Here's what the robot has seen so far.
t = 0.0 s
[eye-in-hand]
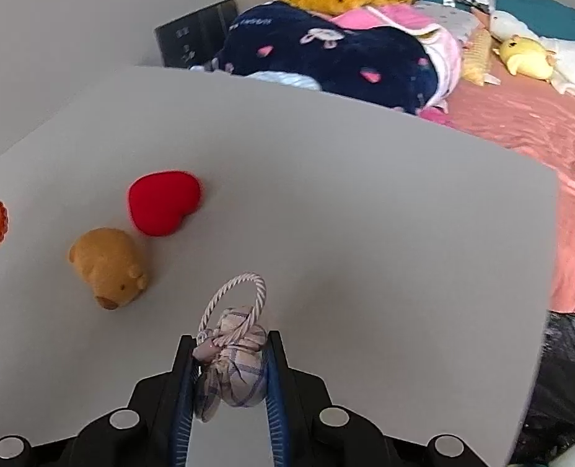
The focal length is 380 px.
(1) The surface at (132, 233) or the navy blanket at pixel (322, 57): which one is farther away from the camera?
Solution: The navy blanket at pixel (322, 57)
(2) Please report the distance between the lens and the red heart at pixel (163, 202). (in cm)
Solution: 21.4 centimetres
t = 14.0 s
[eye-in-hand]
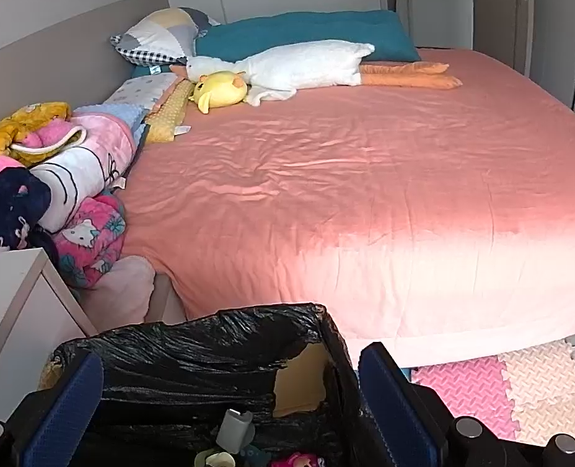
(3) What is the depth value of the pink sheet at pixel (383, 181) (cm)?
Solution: 89.4 centimetres
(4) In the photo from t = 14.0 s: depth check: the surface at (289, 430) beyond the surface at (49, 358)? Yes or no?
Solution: Yes
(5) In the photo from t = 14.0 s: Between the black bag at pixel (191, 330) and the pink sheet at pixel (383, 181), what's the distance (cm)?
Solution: 65.7 centimetres
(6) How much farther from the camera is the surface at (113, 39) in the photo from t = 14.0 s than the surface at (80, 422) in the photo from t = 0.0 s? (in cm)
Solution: 132.8 centimetres
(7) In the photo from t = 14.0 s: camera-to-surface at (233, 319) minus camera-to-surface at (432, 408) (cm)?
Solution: 29.3 centimetres
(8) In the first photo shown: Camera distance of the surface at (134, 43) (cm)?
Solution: 42.8 centimetres
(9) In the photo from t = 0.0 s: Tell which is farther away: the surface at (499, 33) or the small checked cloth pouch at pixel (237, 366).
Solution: The surface at (499, 33)
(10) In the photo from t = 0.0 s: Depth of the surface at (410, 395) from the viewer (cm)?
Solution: 14.9 centimetres
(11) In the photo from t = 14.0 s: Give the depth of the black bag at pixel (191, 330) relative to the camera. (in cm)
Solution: 37.4 centimetres
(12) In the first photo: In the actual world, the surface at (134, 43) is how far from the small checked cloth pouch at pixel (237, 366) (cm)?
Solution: 47.1 centimetres
